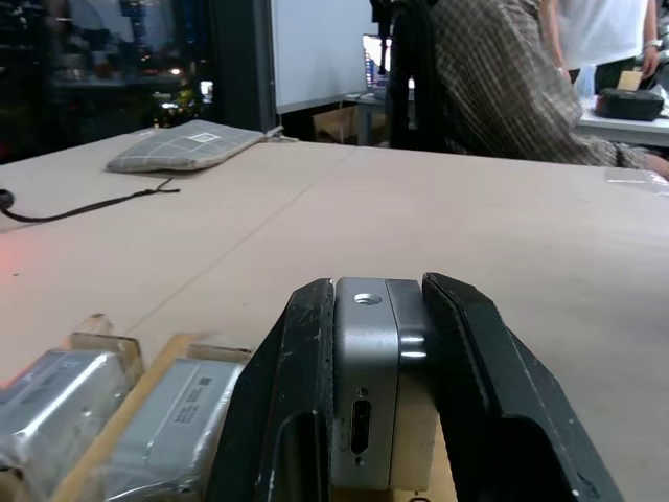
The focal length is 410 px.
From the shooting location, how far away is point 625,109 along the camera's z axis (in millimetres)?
1050

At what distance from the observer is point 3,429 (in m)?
0.11

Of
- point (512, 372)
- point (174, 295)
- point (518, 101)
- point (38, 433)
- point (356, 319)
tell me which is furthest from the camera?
point (518, 101)

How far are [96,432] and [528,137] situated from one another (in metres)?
0.79

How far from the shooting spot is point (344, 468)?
3.48 inches

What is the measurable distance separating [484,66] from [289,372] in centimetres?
81.4

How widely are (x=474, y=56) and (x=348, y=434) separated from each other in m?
0.81

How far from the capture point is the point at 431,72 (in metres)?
0.79

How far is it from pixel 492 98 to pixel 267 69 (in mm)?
627

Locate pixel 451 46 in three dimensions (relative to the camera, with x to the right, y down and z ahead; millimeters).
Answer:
(217, -382, 767)

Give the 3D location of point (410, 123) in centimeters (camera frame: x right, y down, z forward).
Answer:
(15.5, -26.2, 85.1)

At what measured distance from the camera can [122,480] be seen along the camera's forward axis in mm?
97

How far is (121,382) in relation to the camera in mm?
139

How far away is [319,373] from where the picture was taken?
0.205 ft

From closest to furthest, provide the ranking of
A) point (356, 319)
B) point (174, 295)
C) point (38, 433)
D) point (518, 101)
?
point (356, 319), point (38, 433), point (174, 295), point (518, 101)

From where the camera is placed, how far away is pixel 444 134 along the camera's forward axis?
820mm

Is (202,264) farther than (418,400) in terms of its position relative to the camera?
Yes

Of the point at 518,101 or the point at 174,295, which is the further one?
the point at 518,101

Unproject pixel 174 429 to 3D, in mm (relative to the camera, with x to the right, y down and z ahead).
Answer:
(-43, 48, 109)

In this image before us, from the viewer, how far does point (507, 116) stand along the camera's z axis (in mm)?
740

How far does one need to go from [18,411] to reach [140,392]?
3.1 cm

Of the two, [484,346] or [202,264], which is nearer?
[484,346]

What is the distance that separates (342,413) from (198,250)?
254 millimetres
